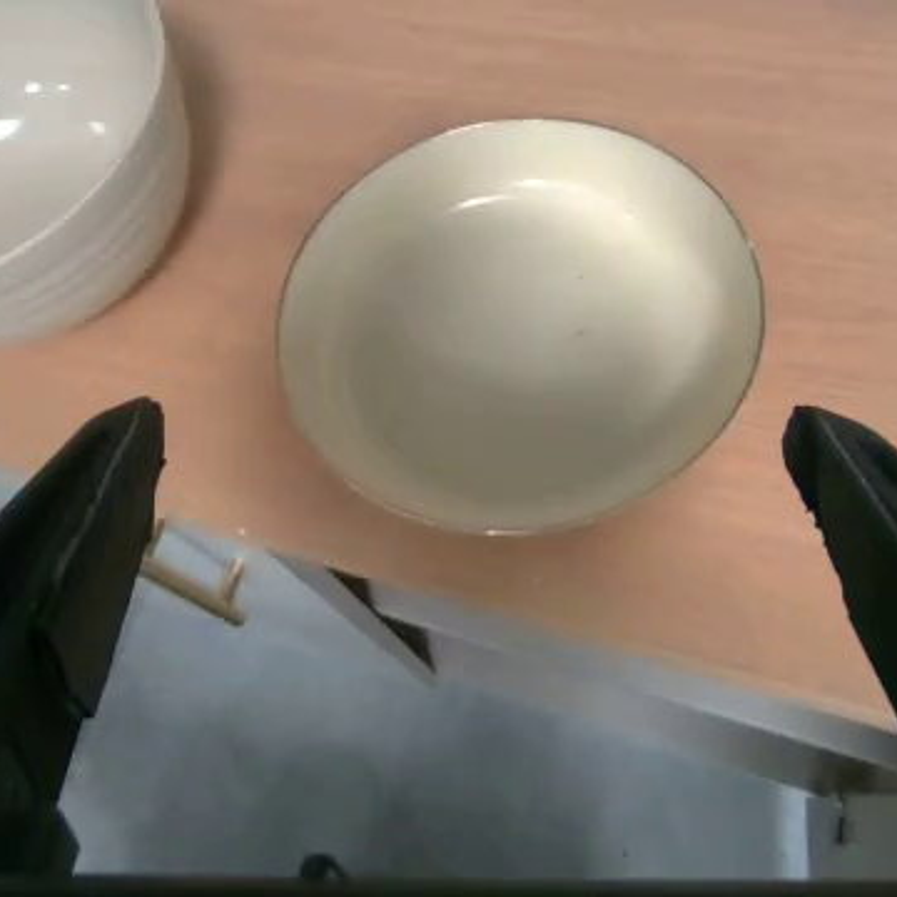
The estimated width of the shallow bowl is 154 mm.
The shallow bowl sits 277 mm from the camera.
